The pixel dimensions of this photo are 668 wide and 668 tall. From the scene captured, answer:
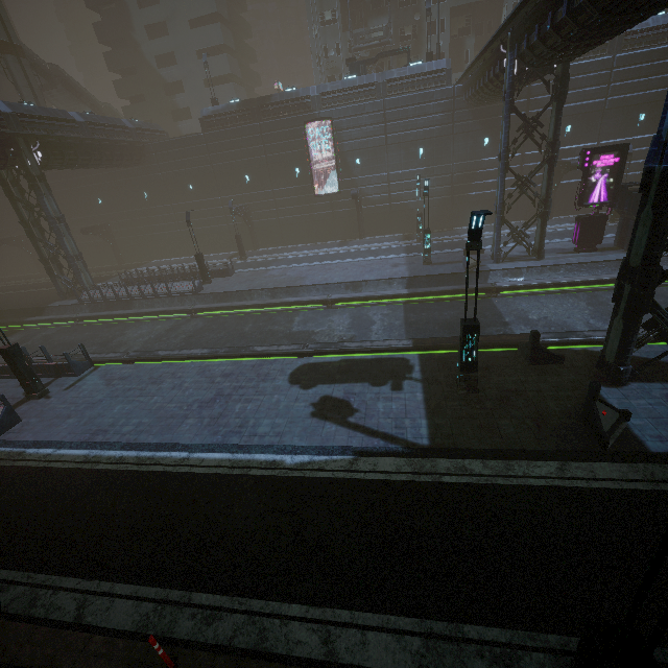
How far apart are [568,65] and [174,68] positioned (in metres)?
47.0

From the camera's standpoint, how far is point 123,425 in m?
11.8

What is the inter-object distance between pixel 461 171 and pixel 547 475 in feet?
102

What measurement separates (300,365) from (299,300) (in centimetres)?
900

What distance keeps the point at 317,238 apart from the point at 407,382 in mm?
28146

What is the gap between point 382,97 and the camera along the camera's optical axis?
30188 mm

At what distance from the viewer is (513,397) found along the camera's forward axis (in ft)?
33.9

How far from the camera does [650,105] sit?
27.5 metres

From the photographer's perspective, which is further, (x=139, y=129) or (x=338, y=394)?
(x=139, y=129)

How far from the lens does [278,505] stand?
8047 mm

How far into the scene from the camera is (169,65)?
43594 mm

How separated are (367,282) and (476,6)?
41.9m

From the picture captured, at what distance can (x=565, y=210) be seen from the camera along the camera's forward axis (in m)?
31.8

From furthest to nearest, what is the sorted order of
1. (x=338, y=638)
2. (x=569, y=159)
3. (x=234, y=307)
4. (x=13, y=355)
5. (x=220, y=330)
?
(x=569, y=159)
(x=234, y=307)
(x=220, y=330)
(x=13, y=355)
(x=338, y=638)

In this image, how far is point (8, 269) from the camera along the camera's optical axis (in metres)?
45.2

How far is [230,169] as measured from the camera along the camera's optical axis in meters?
34.7

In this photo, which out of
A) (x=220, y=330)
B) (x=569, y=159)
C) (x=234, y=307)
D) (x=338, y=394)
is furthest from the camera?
(x=569, y=159)

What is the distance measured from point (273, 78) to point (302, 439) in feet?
262

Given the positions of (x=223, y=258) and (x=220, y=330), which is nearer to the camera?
(x=220, y=330)

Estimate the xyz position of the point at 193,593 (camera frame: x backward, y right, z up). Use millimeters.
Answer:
(-6555, -2755, -5090)

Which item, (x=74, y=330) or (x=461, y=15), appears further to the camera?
(x=461, y=15)

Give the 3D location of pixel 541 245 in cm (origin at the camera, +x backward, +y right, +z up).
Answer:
(-2106, 1307, 556)

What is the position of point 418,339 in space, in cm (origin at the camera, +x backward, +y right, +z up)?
(-1509, 380, -26)
